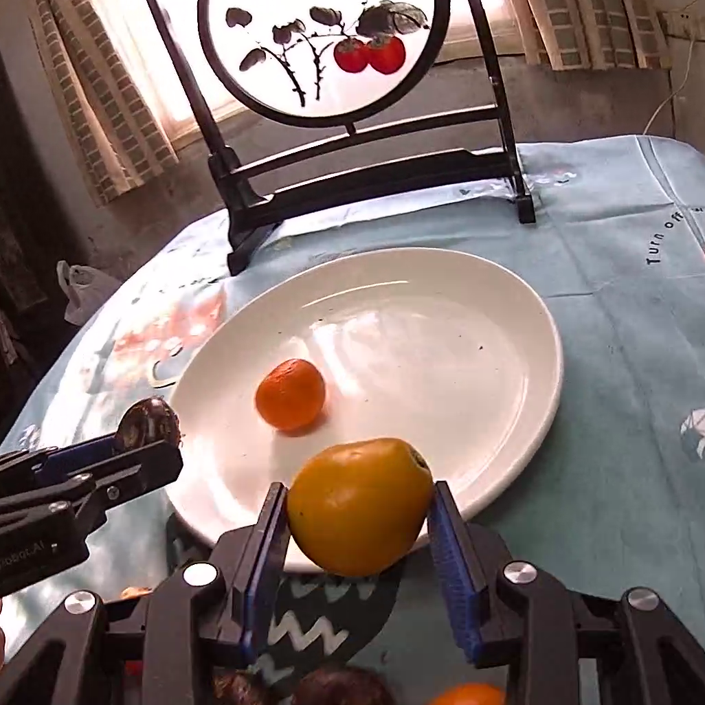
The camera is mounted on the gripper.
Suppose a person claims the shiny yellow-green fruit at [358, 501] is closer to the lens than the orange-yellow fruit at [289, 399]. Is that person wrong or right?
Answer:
right
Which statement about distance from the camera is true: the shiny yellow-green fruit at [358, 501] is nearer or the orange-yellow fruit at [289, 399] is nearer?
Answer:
the shiny yellow-green fruit is nearer
